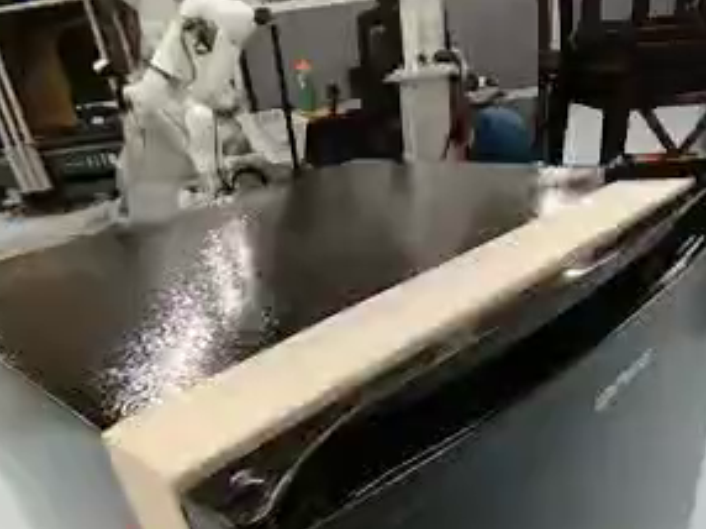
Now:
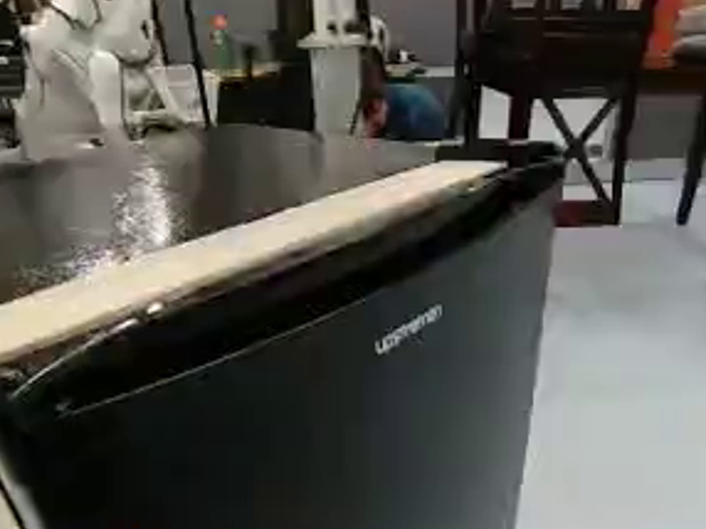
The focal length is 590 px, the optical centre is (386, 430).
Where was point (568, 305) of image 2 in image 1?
hidden
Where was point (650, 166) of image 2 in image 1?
out of view
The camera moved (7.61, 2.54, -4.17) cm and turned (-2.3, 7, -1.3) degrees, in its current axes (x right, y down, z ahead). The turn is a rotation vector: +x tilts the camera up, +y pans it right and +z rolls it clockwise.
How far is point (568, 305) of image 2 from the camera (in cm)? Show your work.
Same point in image 1: hidden, so can't triangulate
Depth by eye ≈ 219.6 cm
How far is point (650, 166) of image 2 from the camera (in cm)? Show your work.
Same point in image 1: out of view, so can't triangulate
Depth by eye ≈ 363.5 cm
